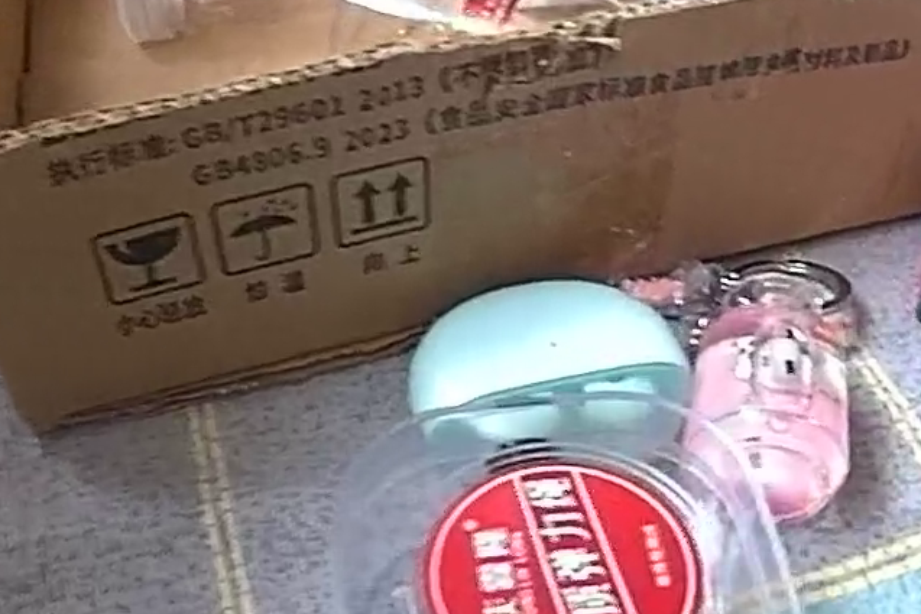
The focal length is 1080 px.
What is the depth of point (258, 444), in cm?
23.4
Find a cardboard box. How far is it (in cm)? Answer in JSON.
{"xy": [152, 224], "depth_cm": 20.0}
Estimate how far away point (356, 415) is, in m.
0.239
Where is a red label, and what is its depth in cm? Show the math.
Pixel: (561, 577)
Edge pixels: (422, 580), (703, 580)
Span in the image = 703 - 422 = 281 px
Actual span ≈ 4.4 cm
Depth = focal length × actual span / span in the image = 1080 × 4.4 / 281 = 16.9 cm
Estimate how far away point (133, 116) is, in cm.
18.1
